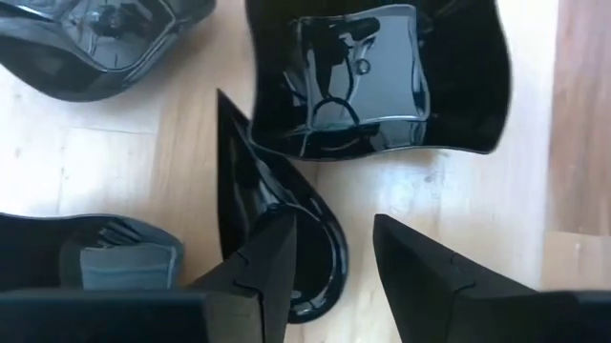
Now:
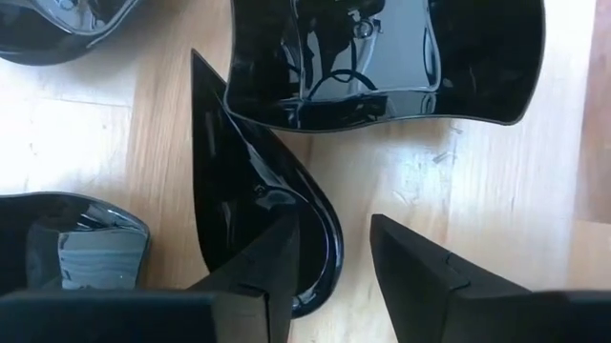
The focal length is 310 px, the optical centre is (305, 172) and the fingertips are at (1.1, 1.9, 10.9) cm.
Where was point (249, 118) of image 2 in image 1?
[267, 148]
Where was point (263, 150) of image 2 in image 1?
[278, 176]
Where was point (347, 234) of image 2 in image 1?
[351, 245]
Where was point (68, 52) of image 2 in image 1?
[103, 90]
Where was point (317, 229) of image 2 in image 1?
[325, 242]
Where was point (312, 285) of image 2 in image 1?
[322, 290]
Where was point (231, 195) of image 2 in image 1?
[251, 214]
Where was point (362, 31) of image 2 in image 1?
[361, 68]
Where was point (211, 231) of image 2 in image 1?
[231, 246]
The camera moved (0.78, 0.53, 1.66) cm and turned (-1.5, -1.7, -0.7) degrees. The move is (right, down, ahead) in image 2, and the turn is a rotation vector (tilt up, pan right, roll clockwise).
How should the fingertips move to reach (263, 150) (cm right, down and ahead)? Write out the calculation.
Same point in image 1: (278, 176)
Lens distortion: small
With the camera's turn undone = (278, 176) rotated by (1.5, 1.7, 0.7) degrees = (287, 168)
Shift in x = 287 − 263 = 24 px
Pixels from centre = 287 − 305 = -18 px
Depth = (focal length × move right − pixels from centre × move ahead) ÷ shift = (310 × 0.78 − (-18) × 1.66) ÷ 24 = (241.8 − (-29.88)) ÷ 24 = 271.68 ÷ 24 = 11.3 cm
Right of the camera = (x − centre x) × depth ÷ focal length = (263 − 305) × 11.3 ÷ 310 = -1.5 cm
Down from the camera = (y − centre y) × depth ÷ focal length = (150 − 172) × 11.3 ÷ 310 = -0.8 cm
From the fingertips = (right, down, depth) − fingertips = (-1.5, -0.8, 11.3) − (1.1, 1.9, 10.9) = (-2.6, -2.7, 0.4) cm
Would closing now pinch that exact spot? no
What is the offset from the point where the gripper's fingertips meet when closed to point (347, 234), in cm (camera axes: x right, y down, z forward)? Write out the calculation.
Same point in image 1: (351, 245)
Lens distortion: small
With the camera's turn undone = (351, 245) rotated by (1.5, 1.7, 0.7) degrees = (359, 237)
Shift in x = 359 − 347 = 12 px
Pixels from centre = 359 − 305 = 54 px
Depth = (focal length × move right − pixels from centre × move ahead) ÷ shift = (310 × 0.78 − 54 × 1.66) ÷ 12 = (241.8 − 89.64) ÷ 12 = 152.16 ÷ 12 = 12.7 cm
Right of the camera = (x − centre x) × depth ÷ focal length = (347 − 305) × 12.7 ÷ 310 = 1.7 cm
Down from the camera = (y − centre y) × depth ÷ focal length = (234 − 172) × 12.7 ÷ 310 = 2.5 cm
From the fingertips = (right, down, depth) − fingertips = (1.7, 2.5, 12.7) − (1.1, 1.9, 10.9) = (0.6, 0.6, 1.8) cm
Would closing now pinch that exact spot? maybe
